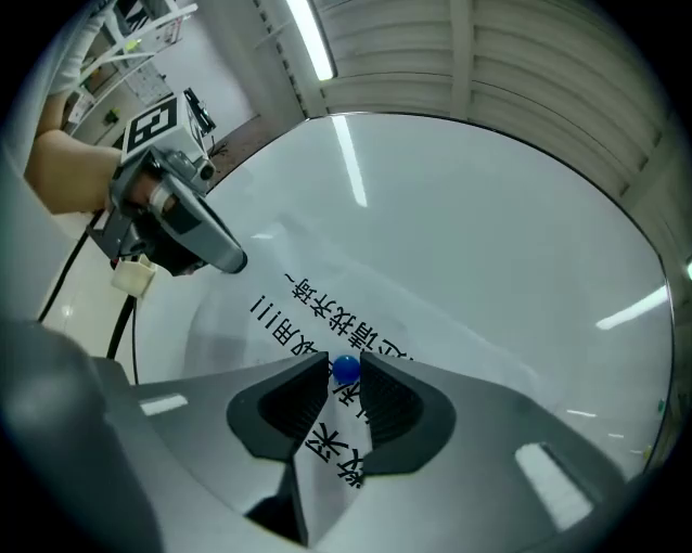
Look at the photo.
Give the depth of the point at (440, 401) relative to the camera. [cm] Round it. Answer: 5 cm.
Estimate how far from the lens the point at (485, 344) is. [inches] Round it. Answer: 3 in.
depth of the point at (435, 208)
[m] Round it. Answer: 0.14 m.
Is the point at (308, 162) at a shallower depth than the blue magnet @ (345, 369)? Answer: No.
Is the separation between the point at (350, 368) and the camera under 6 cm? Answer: No.
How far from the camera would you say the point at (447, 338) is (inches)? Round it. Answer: 4 in.
